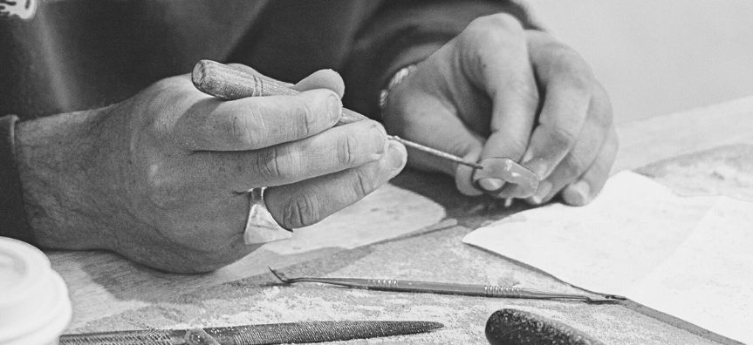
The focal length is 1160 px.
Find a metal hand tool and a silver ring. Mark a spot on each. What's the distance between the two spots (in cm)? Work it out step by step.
Metal hand tool: pixel (448, 288), depth ≈ 50.0 cm
Silver ring: pixel (262, 221), depth ≈ 50.1 cm
Gap across the image ≈ 8.6 cm
Depth gap = 50.1 - 50.0 = 0.1 cm
Straight-line distance = √(gap across the image² + depth gap²) = √(8.6² + 0.1²) = 8.6 cm
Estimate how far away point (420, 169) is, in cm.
67.7
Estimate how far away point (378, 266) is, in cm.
52.9
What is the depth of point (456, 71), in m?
0.665
